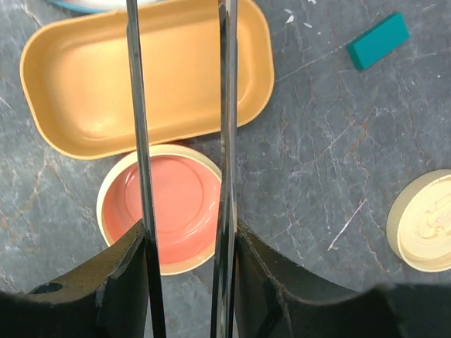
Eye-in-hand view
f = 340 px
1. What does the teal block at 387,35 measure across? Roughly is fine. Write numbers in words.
Three centimetres
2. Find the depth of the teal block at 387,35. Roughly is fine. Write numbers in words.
Thirty centimetres
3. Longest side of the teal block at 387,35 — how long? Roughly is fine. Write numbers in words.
Five centimetres
